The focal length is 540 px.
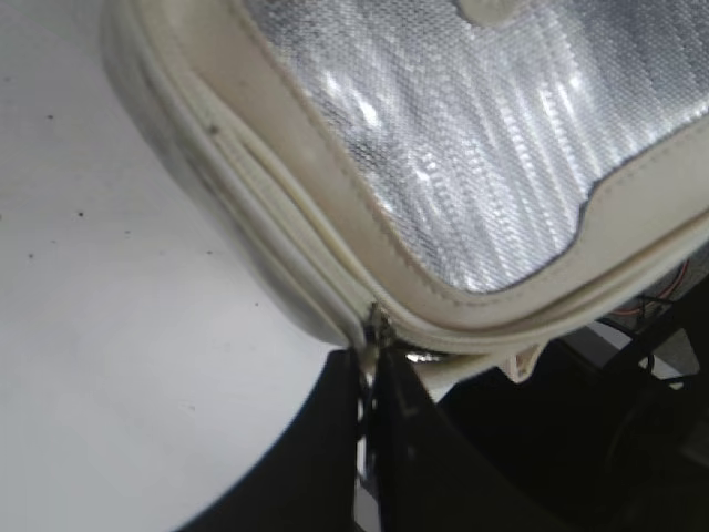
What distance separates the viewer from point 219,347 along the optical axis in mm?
257

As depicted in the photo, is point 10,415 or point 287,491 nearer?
point 287,491

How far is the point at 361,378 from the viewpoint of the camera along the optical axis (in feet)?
0.34

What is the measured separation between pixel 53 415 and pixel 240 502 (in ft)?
0.69

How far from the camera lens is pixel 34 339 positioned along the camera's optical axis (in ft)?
0.75

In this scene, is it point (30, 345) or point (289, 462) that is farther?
point (30, 345)

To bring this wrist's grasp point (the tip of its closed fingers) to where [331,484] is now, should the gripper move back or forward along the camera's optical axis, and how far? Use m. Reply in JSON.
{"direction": "back", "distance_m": 0.049}

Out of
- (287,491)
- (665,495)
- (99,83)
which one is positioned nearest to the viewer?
(287,491)

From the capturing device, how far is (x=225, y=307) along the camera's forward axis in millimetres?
255

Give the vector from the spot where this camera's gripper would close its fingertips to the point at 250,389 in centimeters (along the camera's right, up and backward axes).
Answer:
(-5.3, -3.4, -14.6)

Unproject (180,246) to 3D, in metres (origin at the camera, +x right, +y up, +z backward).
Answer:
(-0.078, 0.001, -0.244)

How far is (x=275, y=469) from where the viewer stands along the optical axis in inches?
2.98

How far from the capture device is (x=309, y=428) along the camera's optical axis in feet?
0.28

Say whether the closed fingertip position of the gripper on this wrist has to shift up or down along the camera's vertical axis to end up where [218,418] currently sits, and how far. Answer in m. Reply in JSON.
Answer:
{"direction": "down", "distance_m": 0.046}

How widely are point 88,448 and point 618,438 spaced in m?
0.41

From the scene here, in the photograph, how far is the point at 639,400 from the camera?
489 mm

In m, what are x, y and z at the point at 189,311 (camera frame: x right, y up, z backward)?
(-0.075, -0.029, -0.250)

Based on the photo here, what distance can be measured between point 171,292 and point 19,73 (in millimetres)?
105

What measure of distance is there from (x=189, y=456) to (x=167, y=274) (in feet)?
0.29

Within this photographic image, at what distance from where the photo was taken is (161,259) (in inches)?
9.53

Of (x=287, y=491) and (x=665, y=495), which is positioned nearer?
(x=287, y=491)

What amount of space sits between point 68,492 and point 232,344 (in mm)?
95

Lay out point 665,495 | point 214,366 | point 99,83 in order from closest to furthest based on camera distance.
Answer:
point 99,83 → point 214,366 → point 665,495

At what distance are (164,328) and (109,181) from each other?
69mm

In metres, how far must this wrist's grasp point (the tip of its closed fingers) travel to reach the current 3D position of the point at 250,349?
0.15

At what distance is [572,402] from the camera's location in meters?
0.53

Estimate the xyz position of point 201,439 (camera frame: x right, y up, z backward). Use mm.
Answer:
(-73, -91, -261)
